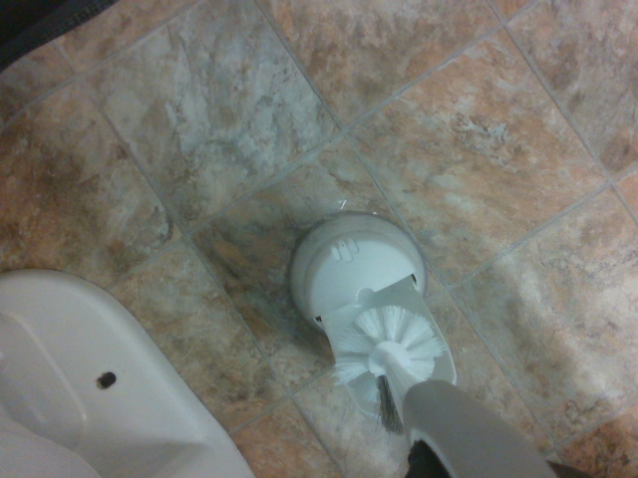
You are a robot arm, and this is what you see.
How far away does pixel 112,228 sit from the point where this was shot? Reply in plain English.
The camera is 63.3 cm from pixel 112,228.
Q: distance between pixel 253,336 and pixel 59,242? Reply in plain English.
roughly 22.5 cm
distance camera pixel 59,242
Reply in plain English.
63.6 cm, roughly.
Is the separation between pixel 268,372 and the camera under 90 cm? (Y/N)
Y
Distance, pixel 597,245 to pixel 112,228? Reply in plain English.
Estimated: 49.9 cm.
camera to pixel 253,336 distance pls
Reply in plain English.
Maybe 62.9 cm.
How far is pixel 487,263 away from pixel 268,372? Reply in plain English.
Roughly 25.3 cm.
